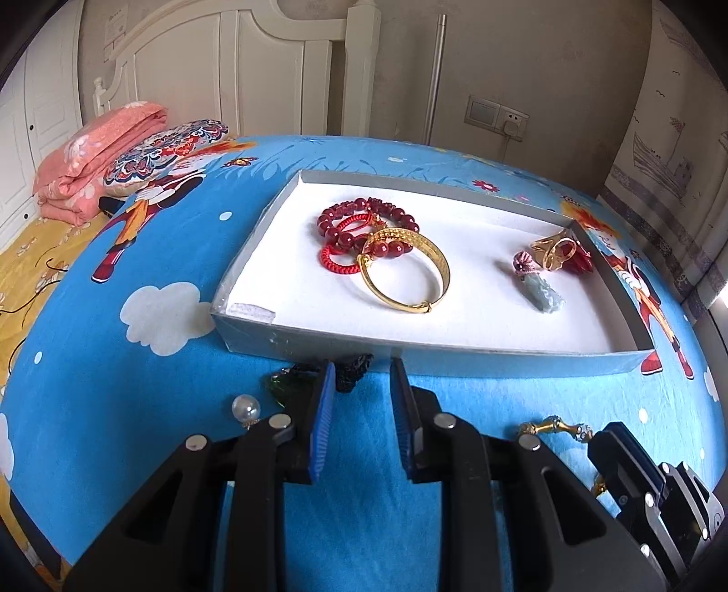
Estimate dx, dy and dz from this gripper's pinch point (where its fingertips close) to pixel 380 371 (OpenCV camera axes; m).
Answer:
(0.009, 0.002, 0.009)

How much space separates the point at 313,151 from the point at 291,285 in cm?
26.1

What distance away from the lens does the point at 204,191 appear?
266 millimetres

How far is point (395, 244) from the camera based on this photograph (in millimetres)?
192

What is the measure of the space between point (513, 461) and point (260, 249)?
173mm

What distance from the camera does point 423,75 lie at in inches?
22.22

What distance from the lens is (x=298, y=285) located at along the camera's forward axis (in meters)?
0.175

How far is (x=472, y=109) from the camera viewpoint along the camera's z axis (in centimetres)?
59.7

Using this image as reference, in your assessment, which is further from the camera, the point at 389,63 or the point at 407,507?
the point at 389,63

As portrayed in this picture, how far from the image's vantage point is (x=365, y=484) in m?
0.103

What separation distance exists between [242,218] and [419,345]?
198 mm

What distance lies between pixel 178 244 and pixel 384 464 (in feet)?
0.750

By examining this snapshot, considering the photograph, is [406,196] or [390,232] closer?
[390,232]

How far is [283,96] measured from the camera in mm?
655

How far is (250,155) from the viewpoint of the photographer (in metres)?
0.333

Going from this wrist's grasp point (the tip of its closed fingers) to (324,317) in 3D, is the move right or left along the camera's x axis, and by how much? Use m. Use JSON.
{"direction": "left", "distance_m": 0.022}

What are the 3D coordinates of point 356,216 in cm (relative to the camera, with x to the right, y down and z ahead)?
(-0.6, -6.6, 21.8)

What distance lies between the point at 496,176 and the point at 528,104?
0.453m

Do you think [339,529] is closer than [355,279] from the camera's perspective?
Yes

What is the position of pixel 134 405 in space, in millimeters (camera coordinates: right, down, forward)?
(-127, 59, 110)

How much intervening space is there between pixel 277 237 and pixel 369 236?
0.068m

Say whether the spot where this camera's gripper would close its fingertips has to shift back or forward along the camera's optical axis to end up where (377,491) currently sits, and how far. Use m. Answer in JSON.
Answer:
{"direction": "back", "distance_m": 0.029}

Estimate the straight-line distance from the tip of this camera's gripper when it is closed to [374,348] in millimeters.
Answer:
19

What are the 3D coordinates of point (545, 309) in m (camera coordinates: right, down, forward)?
(0.133, 0.007, 0.173)

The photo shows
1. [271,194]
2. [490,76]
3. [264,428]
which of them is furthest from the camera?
[490,76]

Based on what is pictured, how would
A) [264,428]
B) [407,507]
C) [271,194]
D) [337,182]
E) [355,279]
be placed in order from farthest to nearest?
[271,194] > [337,182] > [355,279] > [407,507] > [264,428]

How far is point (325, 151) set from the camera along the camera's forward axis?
34.9 cm
